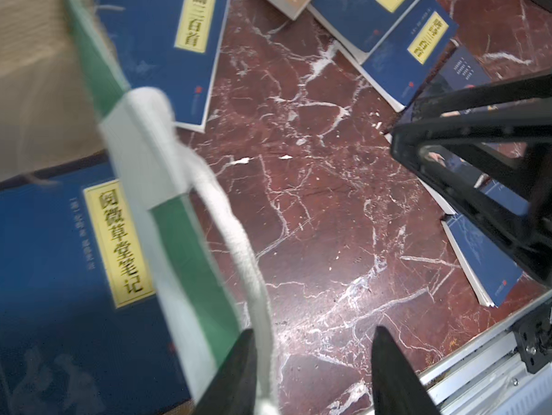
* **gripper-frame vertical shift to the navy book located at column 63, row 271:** down by 8.9 centimeters
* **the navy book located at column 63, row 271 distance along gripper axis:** 11.6 centimeters
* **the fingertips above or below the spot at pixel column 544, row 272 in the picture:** below
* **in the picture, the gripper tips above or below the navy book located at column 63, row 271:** below
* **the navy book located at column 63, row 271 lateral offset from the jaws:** left by 19.3 centimeters
